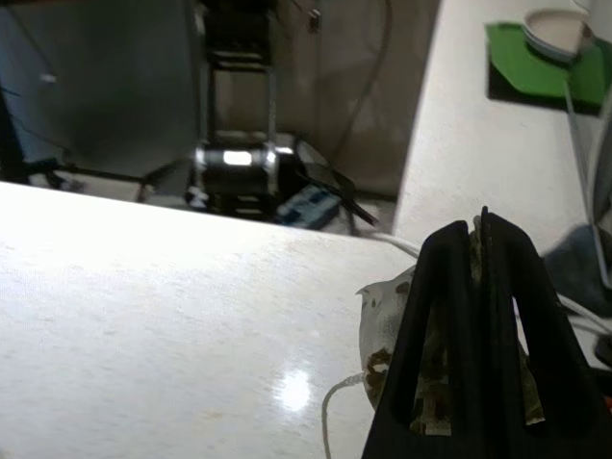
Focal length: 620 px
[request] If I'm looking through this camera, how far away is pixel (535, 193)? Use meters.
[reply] 0.740 m
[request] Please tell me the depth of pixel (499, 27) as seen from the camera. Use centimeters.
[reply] 111.1 cm
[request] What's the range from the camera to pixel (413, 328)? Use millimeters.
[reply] 97 mm
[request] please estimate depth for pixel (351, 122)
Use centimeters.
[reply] 177.9 cm
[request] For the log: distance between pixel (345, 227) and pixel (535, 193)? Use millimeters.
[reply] 957 mm
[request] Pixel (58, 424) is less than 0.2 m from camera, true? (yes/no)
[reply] no
